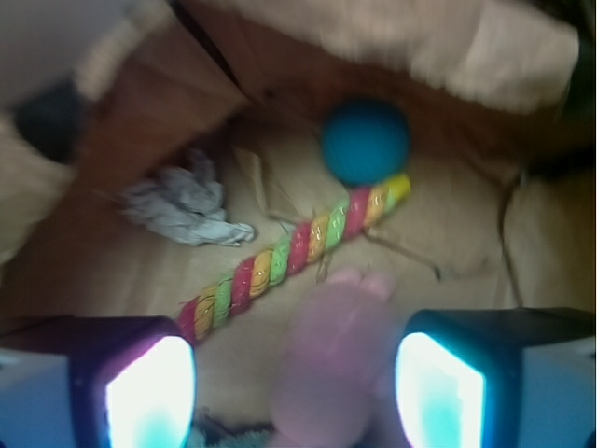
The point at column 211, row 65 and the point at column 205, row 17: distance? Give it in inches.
The distance is about 0.7 inches.
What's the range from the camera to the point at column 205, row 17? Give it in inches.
Looks like 2.5 inches.
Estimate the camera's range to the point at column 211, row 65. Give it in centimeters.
8.1 centimeters.
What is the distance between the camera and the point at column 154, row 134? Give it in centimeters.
That's 9.6 centimeters.
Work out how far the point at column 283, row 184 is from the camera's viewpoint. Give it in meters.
0.158 meters or so.
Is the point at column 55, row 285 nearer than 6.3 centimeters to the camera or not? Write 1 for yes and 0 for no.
0
